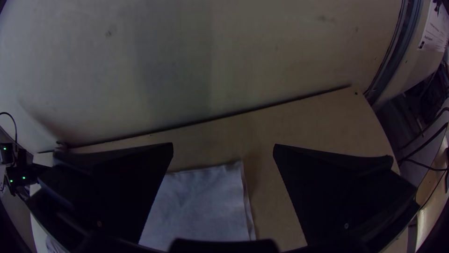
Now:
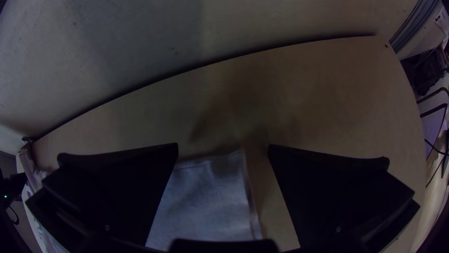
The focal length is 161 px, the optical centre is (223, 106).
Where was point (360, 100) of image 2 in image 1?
[319, 137]
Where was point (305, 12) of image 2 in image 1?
[283, 86]
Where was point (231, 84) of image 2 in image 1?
[238, 129]
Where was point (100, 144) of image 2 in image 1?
hidden
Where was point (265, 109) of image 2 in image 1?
[256, 142]
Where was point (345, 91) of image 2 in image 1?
[307, 132]
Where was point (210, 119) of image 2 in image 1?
[226, 146]
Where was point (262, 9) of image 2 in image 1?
[257, 88]
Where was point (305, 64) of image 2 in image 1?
[281, 118]
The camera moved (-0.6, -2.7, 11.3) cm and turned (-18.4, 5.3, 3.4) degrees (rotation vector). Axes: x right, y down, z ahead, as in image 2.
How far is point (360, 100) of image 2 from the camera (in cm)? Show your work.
In image 1: (319, 137)
Lens distortion: too large to triangulate
Estimated depth ≈ 11.3 cm
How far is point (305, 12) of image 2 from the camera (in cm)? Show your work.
In image 1: (283, 86)
Lens distortion: too large to triangulate
Estimated depth ≈ 11.8 cm
